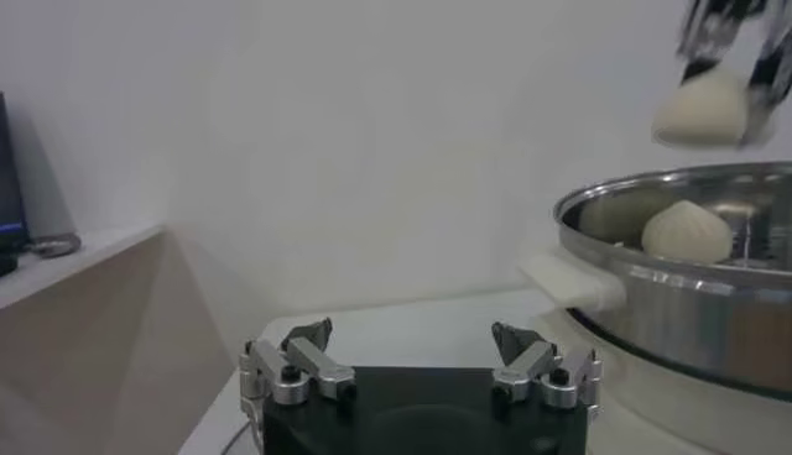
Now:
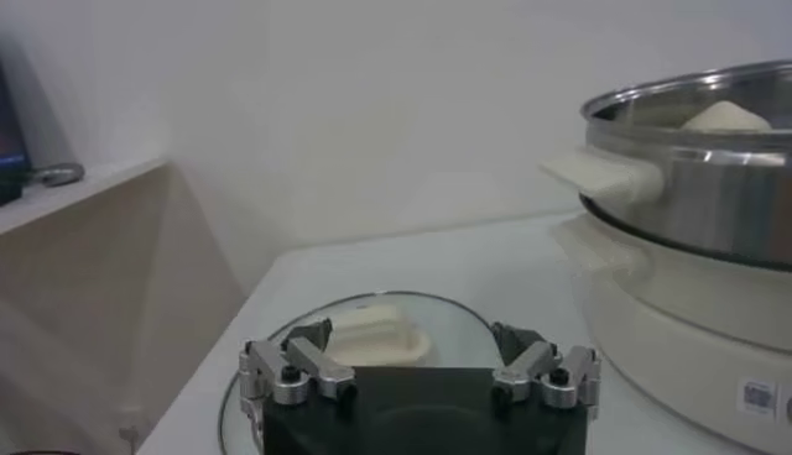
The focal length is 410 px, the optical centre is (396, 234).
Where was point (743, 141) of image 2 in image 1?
[694, 269]
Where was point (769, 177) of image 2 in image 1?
[721, 304]
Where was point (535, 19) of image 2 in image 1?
[515, 107]
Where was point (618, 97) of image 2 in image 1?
[587, 193]
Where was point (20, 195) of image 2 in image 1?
[16, 267]
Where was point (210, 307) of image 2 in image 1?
[197, 373]
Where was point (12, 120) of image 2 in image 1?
[15, 189]
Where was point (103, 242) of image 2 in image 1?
[92, 307]
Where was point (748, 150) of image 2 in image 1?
[699, 277]
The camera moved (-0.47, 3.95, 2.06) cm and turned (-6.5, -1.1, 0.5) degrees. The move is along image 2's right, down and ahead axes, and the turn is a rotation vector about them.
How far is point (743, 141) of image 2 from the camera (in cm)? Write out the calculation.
Match in image 1: (694, 269)
Lens distortion: small
Without the rotation = (694, 269) rotated by (6.5, 1.1, -0.5) degrees = (705, 220)
Shift in y = 220 - 141 = 79 px
Pixels from centre = 220 - 234 = -14 px
Depth = (focal length * move down - pixels from centre * move ahead) / shift = (410 * 3.95 - (-14) * 2.06) / 79 = (1619.5 - (-28.84)) / 79 = 1648.34 / 79 = 20.9 cm
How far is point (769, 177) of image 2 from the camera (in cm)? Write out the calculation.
Match in image 1: (721, 304)
Lens distortion: small
Without the rotation = (721, 304) rotated by (6.5, 1.1, -0.5) degrees = (730, 255)
Shift in y = 255 - 177 = 78 px
Pixels from centre = 255 - 234 = 21 px
Depth = (focal length * move down - pixels from centre * move ahead) / shift = (410 * 3.95 - 21 * 2.06) / 78 = (1619.5 - 43.26) / 78 = 1576.24 / 78 = 20.2 cm
